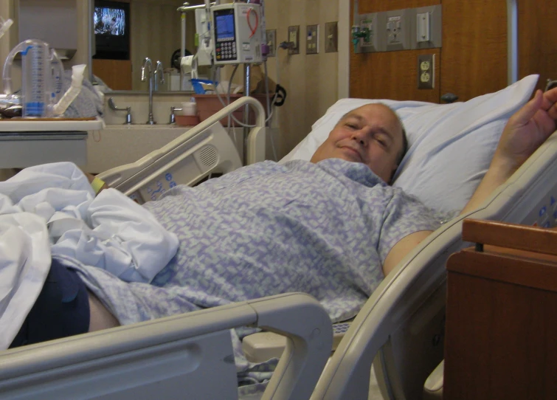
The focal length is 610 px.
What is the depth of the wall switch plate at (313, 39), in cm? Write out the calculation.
Edge pixels: (312, 24), (312, 54)
True size: about 16.6 cm
Apparent size = 54 - 24 = 30 px
Distance = focal length * true size / apparent size = 610 * 16.6 / 30 = 337.5 cm
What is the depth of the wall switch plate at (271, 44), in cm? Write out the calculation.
Edge pixels: (271, 29), (271, 57)
True size: about 16.9 cm
Apparent size = 57 - 29 = 28 px
Distance = focal length * true size / apparent size = 610 * 16.9 / 28 = 368.2 cm
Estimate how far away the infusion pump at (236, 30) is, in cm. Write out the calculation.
Edge pixels: (237, 2), (237, 63)
True size: about 31.0 cm
Apparent size = 63 - 2 = 61 px
Distance = focal length * true size / apparent size = 610 * 31.0 / 61 = 310.0 cm
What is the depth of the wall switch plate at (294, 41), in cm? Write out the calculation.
Edge pixels: (293, 25), (293, 54)
True size: about 16.8 cm
Apparent size = 54 - 25 = 29 px
Distance = focal length * true size / apparent size = 610 * 16.8 / 29 = 353.4 cm
